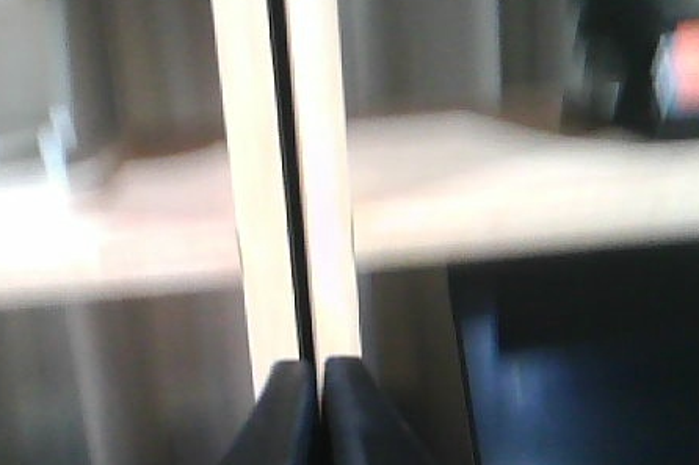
How far must the jaws travel forward to reach the level of the black stapler located at [666, 64]?
Answer:
~236 mm.
In the tool frame, what is the left/right and up/down move toward the black stapler located at [666, 64]?
Answer:
Right by 160 mm, up by 8 mm.
